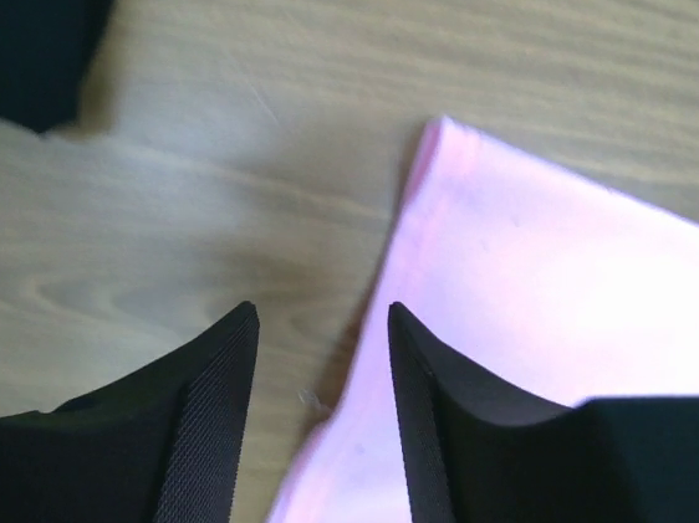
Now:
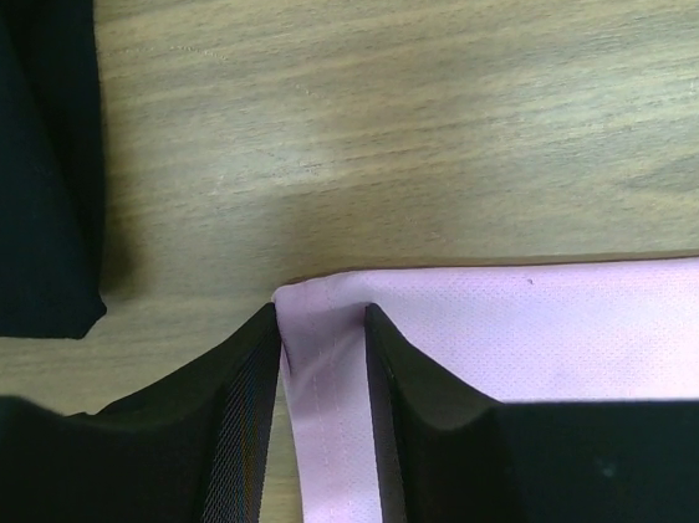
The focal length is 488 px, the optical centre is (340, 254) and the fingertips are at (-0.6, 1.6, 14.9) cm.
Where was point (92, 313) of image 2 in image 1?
[63, 109]
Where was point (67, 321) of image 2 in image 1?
[36, 111]
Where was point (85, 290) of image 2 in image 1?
[66, 85]
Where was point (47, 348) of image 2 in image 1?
out of view
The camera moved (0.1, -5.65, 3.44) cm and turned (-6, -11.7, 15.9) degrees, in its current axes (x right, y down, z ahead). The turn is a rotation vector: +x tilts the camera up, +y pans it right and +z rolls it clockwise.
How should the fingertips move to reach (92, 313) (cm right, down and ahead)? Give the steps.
In image 1: (63, 109)
Lens distortion: small
Without the rotation = (63, 109) rotated by (6, 11.7, -15.9) degrees = (143, 133)
Shift in y = 133 - 313 = -180 px
Pixels from centre = 133 - 254 = -121 px
Depth = (focal length · move down - pixels from centre · move ahead) / shift = (488 · (-5.65) - (-121) · 3.44) / (-180) = (-2757.2 - (-416.24)) / (-180) = -2340.96 / (-180) = 13.0 cm
Right of the camera = (x - centre x) · depth / focal length = (92 - 340) · 13.0 / 488 = -6.6 cm
Down from the camera = (y - centre y) · depth / focal length = (313 - 254) · 13.0 / 488 = 1.6 cm
Offset = (right, down, depth) - fingertips = (-6.6, 1.6, 13.0) - (-0.6, 1.6, 14.9) = (-6.0, 0.0, -1.9) cm
If I closed now, would that point be between the fingertips? no
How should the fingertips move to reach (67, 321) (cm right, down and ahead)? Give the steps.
In image 1: (36, 111)
Lens distortion: small
Without the rotation = (36, 111) rotated by (6, 11.7, -15.9) degrees = (123, 142)
Shift in y = 142 - 321 = -179 px
Pixels from centre = 142 - 254 = -112 px
Depth = (focal length · move down - pixels from centre · move ahead) / shift = (488 · (-5.65) - (-112) · 3.44) / (-179) = (-2757.2 - (-385.28)) / (-179) = -2371.92 / (-179) = 13.3 cm
Right of the camera = (x - centre x) · depth / focal length = (67 - 340) · 13.3 / 488 = -7.4 cm
Down from the camera = (y - centre y) · depth / focal length = (321 - 254) · 13.3 / 488 = 1.8 cm
Offset = (right, down, depth) - fingertips = (-7.4, 1.8, 13.3) - (-0.6, 1.6, 14.9) = (-6.8, 0.2, -1.6) cm
If I closed now, would that point be between the fingertips? no
